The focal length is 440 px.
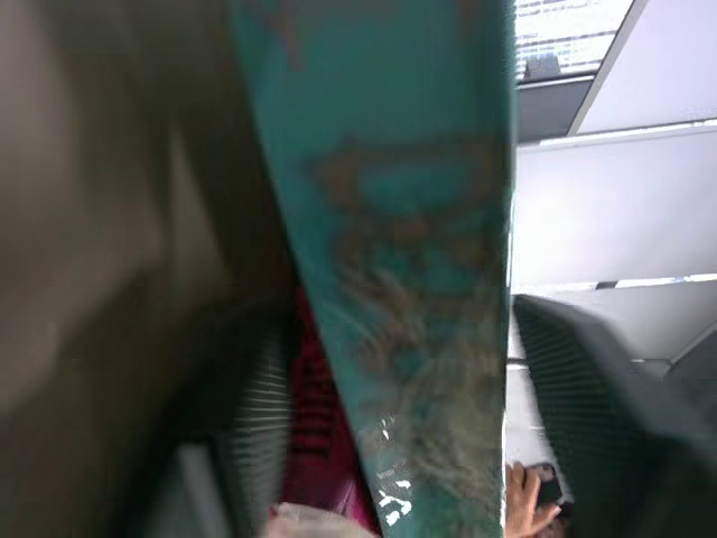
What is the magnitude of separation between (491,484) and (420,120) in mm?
91

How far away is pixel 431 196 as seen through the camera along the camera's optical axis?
0.068m

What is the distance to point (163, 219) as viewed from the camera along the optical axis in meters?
0.075

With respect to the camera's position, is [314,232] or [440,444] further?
[440,444]

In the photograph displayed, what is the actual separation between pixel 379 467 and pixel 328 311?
51mm

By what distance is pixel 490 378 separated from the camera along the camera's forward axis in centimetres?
8.8

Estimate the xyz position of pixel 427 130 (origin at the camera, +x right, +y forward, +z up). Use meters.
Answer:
(0.010, 0.064, 0.021)

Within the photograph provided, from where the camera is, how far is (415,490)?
113 mm

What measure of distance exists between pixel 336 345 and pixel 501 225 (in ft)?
0.122

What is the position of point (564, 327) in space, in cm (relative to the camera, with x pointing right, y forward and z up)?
(3.8, 8.2, -1.0)

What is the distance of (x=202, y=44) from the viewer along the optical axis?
0.087 meters

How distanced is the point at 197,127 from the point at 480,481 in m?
0.104

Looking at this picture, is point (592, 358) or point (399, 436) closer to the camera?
point (592, 358)

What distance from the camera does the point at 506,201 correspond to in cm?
6.8

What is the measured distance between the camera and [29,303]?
52 millimetres

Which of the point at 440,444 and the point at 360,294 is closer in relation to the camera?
the point at 360,294

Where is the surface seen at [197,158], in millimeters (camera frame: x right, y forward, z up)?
(-31, 85, 22)

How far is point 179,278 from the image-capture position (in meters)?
0.077

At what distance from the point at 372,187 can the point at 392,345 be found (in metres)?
0.031

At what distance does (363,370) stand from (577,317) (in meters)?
0.042

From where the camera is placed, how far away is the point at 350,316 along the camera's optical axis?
0.263 ft
